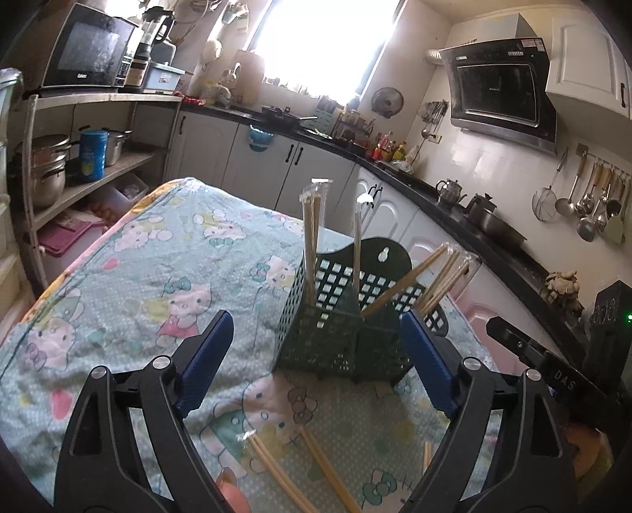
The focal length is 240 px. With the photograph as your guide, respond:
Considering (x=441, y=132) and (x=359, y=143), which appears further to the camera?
(x=359, y=143)

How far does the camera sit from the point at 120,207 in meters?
0.897

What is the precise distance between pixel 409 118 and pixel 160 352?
7.926 ft

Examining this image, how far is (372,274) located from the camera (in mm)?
281

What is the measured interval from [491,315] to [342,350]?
504 millimetres

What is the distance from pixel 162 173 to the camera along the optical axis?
134.1 cm

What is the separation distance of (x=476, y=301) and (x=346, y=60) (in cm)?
220.0

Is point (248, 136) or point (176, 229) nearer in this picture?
point (176, 229)

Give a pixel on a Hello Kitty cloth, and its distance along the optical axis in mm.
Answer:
(158,276), 286 mm

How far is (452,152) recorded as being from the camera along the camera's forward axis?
1434mm

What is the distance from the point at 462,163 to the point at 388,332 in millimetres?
1570

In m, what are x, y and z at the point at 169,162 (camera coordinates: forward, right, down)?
(1.361, -0.989, -0.607)

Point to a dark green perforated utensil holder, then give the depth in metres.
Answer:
(339, 331), 0.226 metres

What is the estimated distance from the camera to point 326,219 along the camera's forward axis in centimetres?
177.8

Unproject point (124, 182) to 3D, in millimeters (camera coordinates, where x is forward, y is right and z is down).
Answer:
(951, -1002, -364)

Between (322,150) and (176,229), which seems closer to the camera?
(176,229)

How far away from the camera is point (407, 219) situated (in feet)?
3.143

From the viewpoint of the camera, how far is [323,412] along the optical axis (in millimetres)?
219

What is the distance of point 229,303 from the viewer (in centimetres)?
30.7
